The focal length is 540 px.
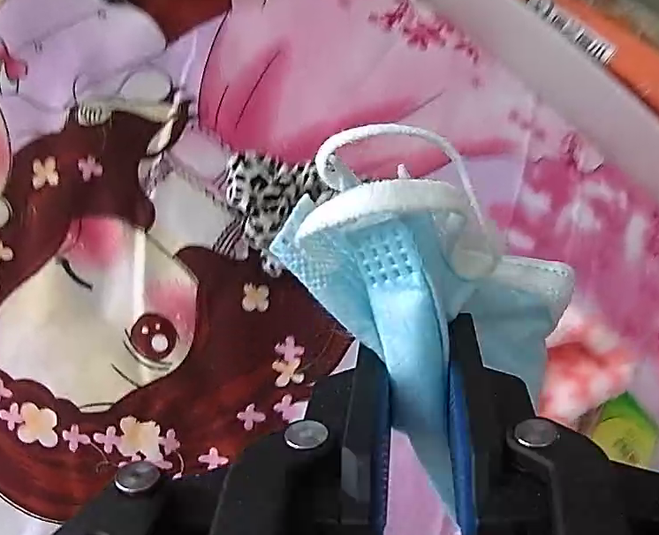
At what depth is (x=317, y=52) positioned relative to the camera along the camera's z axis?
297mm

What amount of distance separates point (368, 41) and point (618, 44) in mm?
214

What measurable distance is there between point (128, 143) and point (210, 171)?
0.135 feet

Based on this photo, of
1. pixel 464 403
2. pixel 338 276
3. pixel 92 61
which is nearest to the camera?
pixel 464 403

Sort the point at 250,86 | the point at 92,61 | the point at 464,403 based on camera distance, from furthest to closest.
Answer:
the point at 250,86 > the point at 92,61 > the point at 464,403

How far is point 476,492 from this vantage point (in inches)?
2.73

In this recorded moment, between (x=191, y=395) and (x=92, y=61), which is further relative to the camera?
(x=92, y=61)

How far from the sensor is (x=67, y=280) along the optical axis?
203mm

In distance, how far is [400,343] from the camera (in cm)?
10.4

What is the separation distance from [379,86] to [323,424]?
0.256 m

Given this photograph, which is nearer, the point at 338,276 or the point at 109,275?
the point at 338,276

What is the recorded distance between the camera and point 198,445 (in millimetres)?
199

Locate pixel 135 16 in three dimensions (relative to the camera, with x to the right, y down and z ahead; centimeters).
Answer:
(-10.9, -12.9, 25.7)

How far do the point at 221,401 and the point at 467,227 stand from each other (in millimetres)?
136

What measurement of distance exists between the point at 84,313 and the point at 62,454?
56 millimetres

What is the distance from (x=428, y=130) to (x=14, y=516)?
0.286 meters

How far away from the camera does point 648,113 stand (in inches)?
13.70

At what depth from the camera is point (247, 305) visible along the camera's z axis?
227mm

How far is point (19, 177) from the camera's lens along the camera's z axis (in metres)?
0.205

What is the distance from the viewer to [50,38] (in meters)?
0.225

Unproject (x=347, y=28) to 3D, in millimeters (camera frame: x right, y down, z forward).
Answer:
(9, -147, 314)

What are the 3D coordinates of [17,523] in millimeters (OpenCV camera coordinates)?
(-118, 98, 161)

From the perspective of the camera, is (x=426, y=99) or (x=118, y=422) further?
(x=426, y=99)
